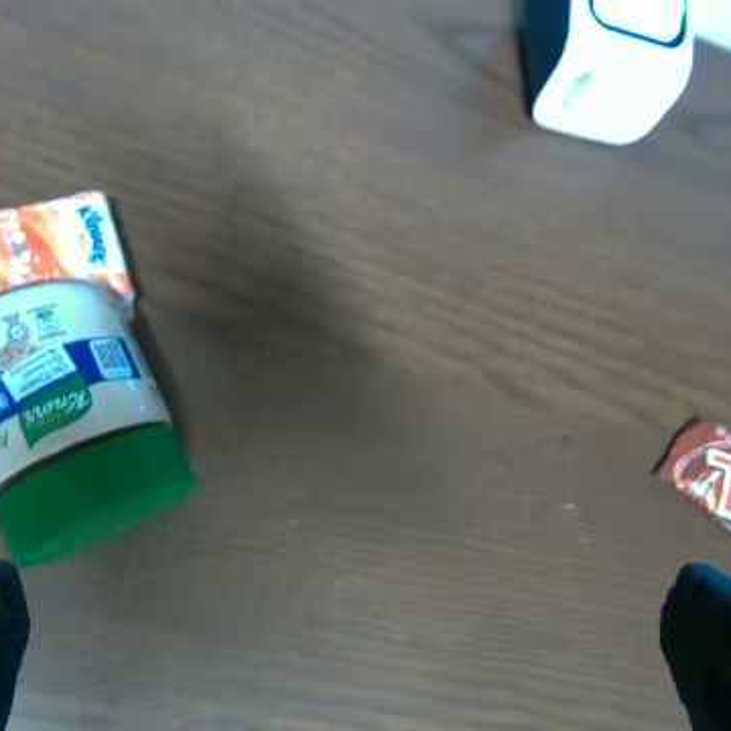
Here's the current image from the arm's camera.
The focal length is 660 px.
gripper has to go left to reach the red snack pack at (x=711, y=468)?
=> No
